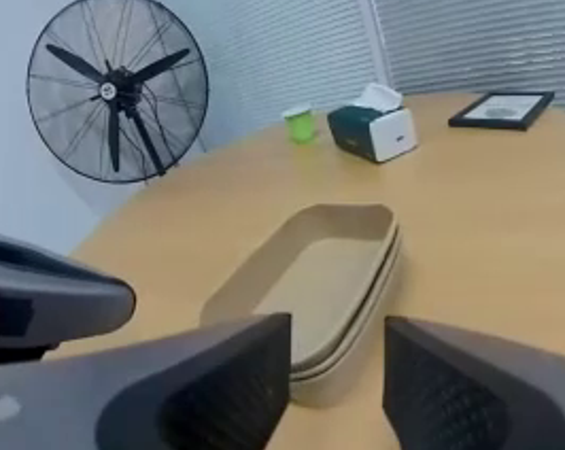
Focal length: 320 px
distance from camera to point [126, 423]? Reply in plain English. Roughly 5.2 centimetres from the viewpoint.
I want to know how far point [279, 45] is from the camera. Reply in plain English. Roughly 108.5 centimetres from the viewpoint.
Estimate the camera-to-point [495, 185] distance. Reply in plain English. Point [495, 185] sits about 33.1 centimetres away.
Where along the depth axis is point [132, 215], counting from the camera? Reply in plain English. Approximately 67.9 centimetres.
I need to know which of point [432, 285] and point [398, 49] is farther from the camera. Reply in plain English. Point [398, 49] sits farther back.
